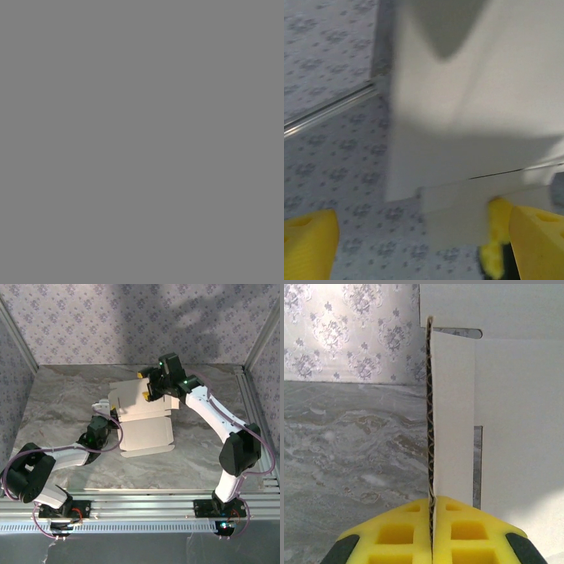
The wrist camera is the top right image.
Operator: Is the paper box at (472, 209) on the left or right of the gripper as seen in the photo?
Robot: right
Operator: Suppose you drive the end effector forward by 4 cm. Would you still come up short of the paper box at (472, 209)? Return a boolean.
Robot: True
